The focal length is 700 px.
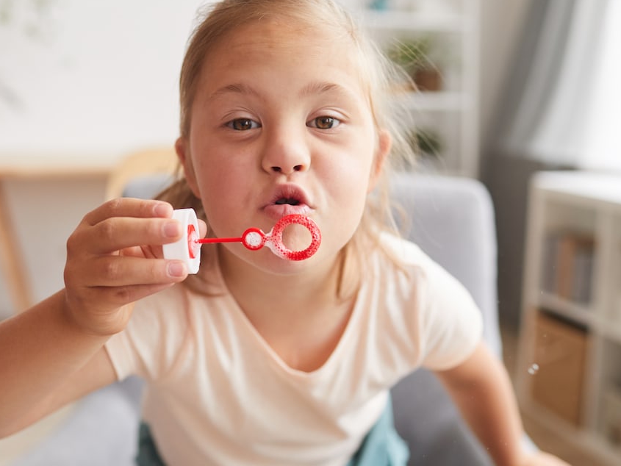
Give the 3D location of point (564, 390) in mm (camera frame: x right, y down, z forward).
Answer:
(559, 348, 1555)

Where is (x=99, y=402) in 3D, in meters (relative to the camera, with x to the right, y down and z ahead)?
(-0.24, 0.20, 0.79)

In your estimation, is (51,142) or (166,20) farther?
(51,142)

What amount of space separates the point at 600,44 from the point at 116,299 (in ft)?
6.89

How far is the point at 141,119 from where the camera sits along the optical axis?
2.53 metres

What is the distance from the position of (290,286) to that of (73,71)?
227cm

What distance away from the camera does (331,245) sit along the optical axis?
44cm

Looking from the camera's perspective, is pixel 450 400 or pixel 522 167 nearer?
pixel 450 400

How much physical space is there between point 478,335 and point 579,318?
1.26 meters

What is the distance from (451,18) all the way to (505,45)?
0.31 metres

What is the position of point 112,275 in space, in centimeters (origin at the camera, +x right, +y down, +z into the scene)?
(-11, 2, 37)

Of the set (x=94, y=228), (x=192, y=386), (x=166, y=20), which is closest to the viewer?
(x=94, y=228)

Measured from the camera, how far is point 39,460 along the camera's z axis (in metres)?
0.66

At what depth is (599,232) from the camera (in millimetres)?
1641

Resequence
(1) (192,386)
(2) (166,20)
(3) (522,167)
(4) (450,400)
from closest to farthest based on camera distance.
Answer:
(1) (192,386) → (4) (450,400) → (2) (166,20) → (3) (522,167)

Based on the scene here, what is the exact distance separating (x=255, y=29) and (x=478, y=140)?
254 cm

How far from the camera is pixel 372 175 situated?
50 cm

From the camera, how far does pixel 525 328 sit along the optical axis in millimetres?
1613

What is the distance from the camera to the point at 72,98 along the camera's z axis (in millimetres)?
2593

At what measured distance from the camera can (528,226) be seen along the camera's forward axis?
2179mm

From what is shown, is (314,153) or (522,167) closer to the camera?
(314,153)

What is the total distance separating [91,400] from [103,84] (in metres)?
1.98

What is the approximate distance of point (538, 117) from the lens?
2401 mm
